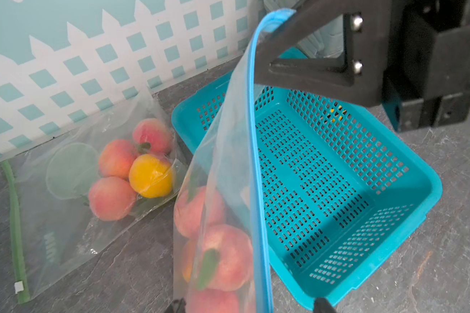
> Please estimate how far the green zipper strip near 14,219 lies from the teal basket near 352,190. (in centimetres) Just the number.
60.3
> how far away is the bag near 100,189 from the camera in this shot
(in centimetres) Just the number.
38.9
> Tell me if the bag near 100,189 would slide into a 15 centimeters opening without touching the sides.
No
